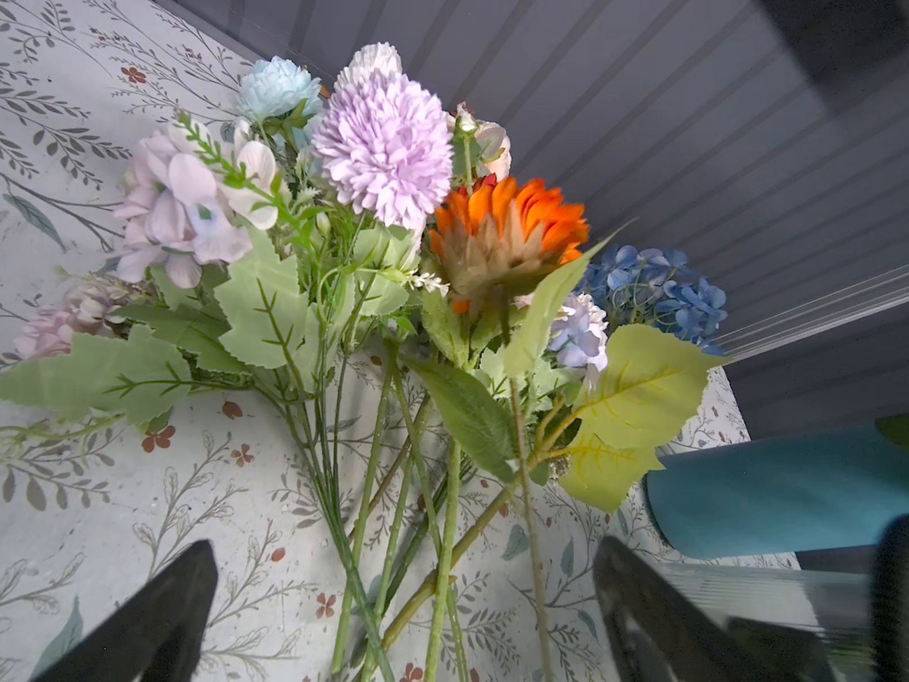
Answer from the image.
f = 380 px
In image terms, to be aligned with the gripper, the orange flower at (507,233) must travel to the left.
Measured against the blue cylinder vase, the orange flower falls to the left in the image.
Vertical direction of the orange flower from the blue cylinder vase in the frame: up
